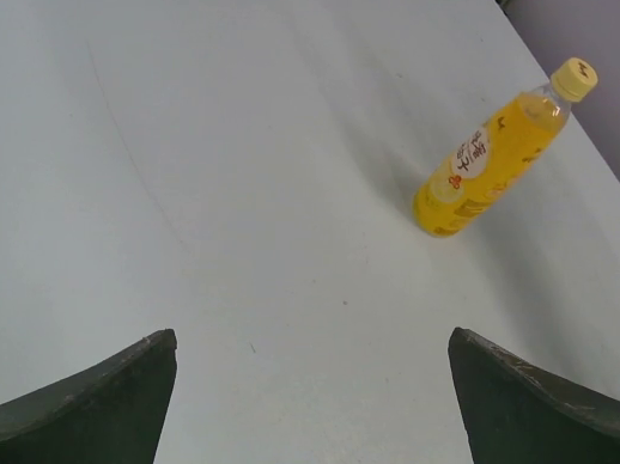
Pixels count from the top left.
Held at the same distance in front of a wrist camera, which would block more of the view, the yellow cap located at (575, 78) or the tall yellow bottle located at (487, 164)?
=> The tall yellow bottle.
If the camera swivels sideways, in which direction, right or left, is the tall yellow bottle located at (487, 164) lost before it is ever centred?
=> Left.
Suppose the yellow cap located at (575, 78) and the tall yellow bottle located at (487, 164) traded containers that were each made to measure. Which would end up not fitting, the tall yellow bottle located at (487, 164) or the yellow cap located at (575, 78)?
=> The tall yellow bottle.
